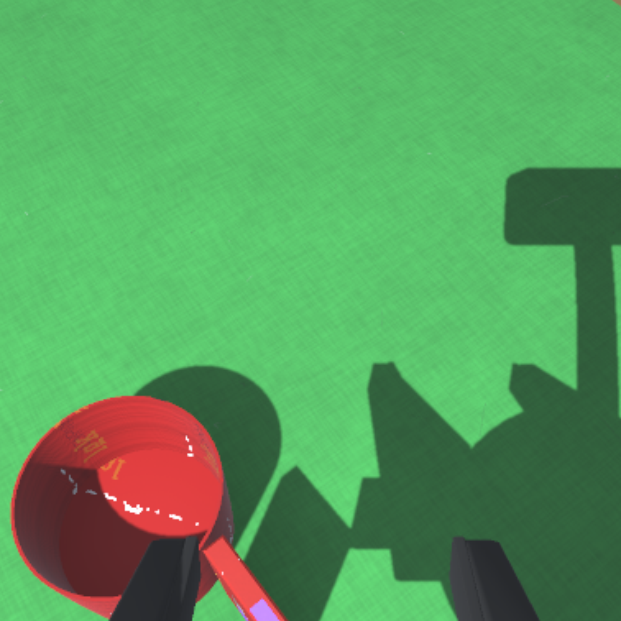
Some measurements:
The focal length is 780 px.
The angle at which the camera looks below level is 58°.
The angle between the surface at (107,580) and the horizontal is 0°.
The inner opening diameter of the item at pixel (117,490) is 2.6 inches.
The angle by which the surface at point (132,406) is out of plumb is 3°.
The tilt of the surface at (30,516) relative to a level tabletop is 88°.
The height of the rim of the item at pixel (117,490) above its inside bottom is 1.6 inches.
